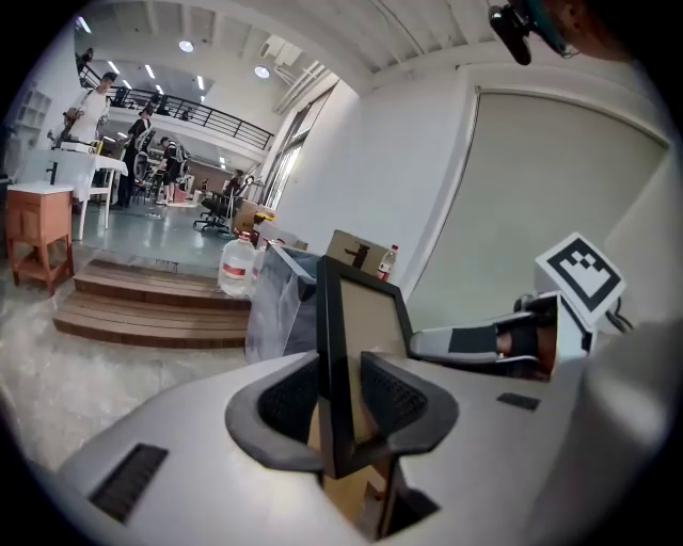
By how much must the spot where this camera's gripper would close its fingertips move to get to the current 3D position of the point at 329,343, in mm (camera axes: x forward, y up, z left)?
(-5, 4, 17)

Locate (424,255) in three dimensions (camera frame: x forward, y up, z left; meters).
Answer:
(0.888, 0.104, -0.481)

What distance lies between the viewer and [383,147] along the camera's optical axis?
1035mm

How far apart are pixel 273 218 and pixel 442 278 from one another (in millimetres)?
2589

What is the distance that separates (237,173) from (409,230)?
16.934 ft

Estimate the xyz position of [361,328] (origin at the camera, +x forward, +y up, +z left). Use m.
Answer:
(0.123, -0.044, -0.015)

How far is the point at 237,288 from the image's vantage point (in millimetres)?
1209

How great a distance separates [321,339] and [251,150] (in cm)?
715.6

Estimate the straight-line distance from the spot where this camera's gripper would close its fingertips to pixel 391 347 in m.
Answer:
0.041

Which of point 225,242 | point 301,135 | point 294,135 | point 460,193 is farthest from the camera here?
point 294,135

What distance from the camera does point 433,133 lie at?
747 mm

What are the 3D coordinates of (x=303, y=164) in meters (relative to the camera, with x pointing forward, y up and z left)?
(2.050, 1.578, 0.566)

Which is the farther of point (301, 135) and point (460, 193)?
point (301, 135)

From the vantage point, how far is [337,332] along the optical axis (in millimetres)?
111

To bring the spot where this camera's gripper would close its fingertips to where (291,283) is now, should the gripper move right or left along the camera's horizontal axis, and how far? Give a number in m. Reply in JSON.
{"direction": "left", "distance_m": 0.183}

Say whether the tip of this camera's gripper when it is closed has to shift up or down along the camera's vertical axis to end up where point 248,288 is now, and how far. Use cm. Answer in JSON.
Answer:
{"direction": "down", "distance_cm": 8.2}

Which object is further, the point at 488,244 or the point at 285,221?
the point at 285,221

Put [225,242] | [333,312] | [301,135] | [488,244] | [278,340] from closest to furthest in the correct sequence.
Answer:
[333,312]
[278,340]
[488,244]
[225,242]
[301,135]

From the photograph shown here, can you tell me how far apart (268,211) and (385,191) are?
2.386 m

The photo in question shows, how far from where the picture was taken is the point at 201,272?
4.038 feet

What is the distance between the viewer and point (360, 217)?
112.2cm

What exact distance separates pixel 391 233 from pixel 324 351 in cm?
91.7

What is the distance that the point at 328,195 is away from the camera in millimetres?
1466

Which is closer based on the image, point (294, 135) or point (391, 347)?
point (391, 347)

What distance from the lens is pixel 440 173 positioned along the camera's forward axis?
0.723 metres

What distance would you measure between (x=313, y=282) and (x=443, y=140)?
3.602ft

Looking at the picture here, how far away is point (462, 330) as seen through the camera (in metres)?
0.103
